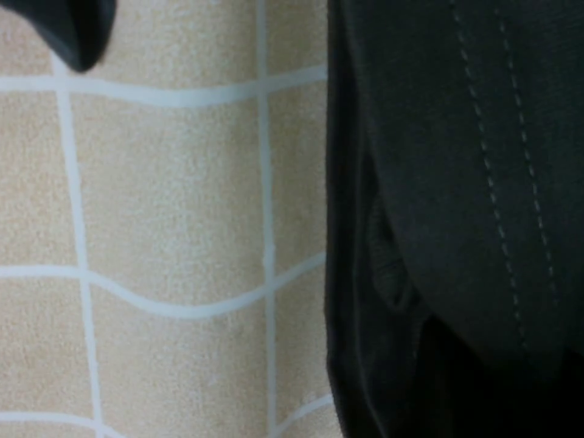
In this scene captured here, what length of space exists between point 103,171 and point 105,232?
0.041 ft

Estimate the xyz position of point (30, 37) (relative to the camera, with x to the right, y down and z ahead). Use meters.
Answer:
(-0.046, -0.032, 0.095)

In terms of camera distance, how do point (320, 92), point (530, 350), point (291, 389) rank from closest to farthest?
point (530, 350) < point (320, 92) < point (291, 389)

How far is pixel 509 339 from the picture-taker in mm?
80

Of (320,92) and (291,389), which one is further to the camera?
(291,389)

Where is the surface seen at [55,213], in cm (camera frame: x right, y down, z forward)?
(-4.7, -0.1, 10.8)

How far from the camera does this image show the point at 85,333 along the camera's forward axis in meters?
0.119

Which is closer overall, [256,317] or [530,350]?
[530,350]

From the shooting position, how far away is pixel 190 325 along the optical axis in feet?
0.352

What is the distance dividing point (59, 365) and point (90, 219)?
0.124ft

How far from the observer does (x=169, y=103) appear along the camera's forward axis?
92 millimetres

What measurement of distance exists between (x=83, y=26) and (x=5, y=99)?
0.075 ft

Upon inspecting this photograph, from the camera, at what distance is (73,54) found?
91mm

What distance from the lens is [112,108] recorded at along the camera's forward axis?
9.6 cm

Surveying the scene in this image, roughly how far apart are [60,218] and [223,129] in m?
0.040

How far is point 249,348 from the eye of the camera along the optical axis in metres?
0.113

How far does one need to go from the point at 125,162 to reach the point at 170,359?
1.65 inches

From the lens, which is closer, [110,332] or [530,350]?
[530,350]

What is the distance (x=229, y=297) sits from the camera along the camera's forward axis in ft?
0.349

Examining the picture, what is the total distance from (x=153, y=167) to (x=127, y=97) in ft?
0.042

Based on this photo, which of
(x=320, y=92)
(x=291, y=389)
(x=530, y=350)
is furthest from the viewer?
(x=291, y=389)

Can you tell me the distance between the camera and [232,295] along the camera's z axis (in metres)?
0.107

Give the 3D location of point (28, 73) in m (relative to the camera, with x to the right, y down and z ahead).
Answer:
(-0.048, -0.026, 0.097)
